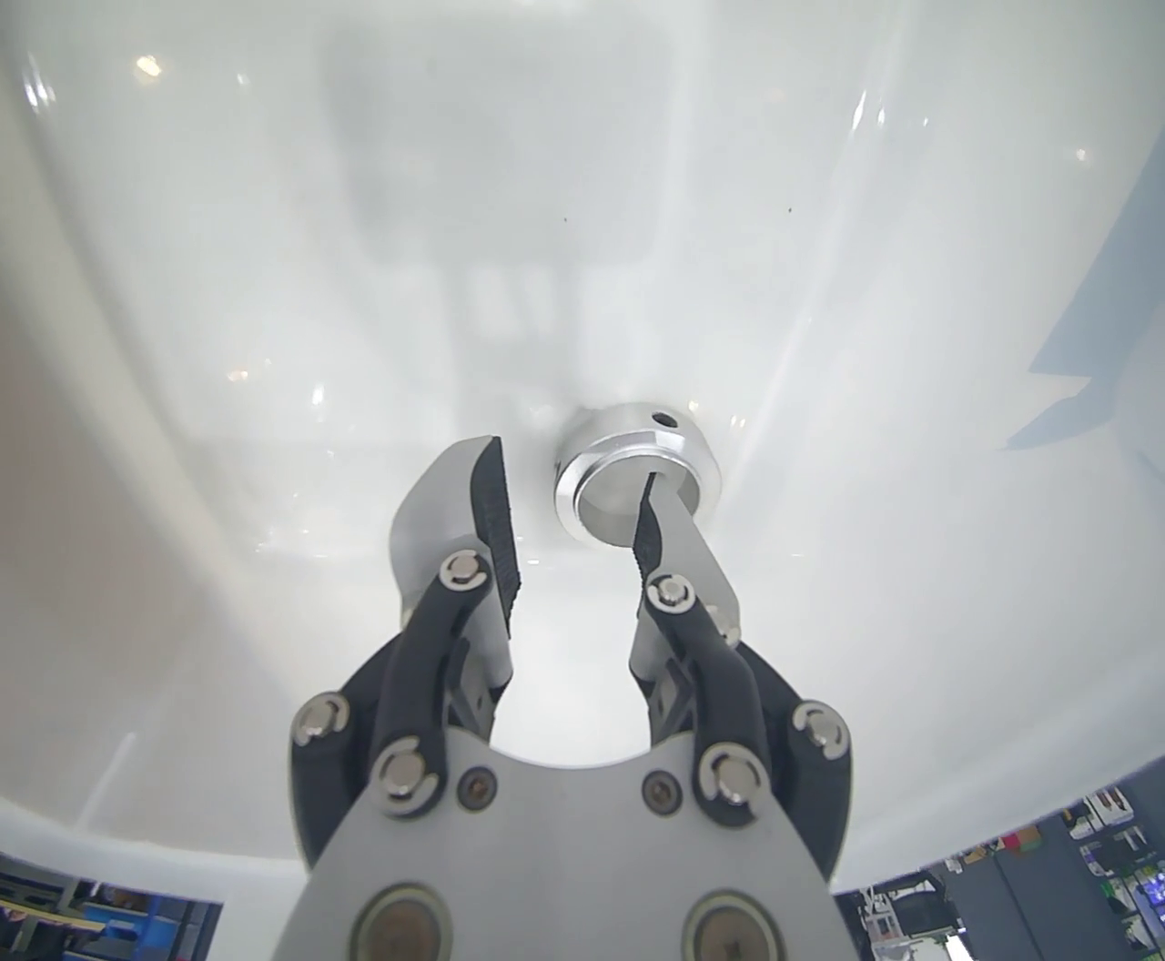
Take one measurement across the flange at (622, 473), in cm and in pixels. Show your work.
Physical span ≈ 4.5 cm
Endpoints: (555, 498), (706, 443)
Span in the image = √((706 − 555)² + (498 − 443)²) = 161 px
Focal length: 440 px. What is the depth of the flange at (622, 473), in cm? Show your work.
Depth = focal length × physical span ÷ span in the image = 440 × 4.5 ÷ 161 = 12.3 cm
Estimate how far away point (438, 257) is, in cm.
9.8
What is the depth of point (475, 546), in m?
0.092
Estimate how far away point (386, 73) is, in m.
0.077
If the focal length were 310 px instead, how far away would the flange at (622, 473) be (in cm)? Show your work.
Depth = focal length × physical span ÷ span in the image = 310 × 4.5 ÷ 161 = 8.7 cm
